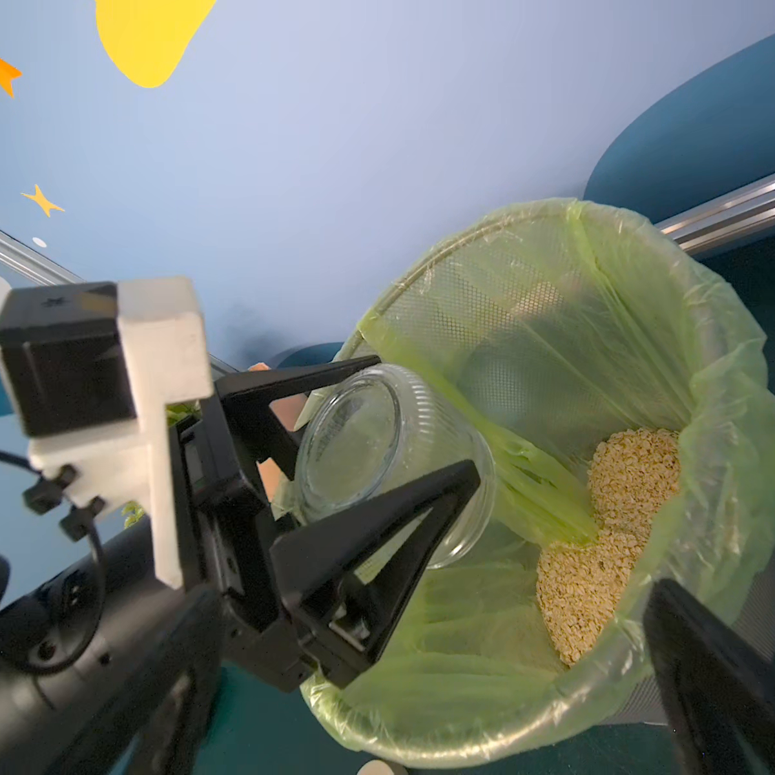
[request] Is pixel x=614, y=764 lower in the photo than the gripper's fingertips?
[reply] yes
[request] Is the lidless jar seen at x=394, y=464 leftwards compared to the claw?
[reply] yes
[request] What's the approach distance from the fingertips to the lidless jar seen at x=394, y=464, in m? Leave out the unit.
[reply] 0.087
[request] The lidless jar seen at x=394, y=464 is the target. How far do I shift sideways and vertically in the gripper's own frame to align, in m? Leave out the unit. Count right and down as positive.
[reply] -0.014, 0.032
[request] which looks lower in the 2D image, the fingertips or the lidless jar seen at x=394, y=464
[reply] the fingertips
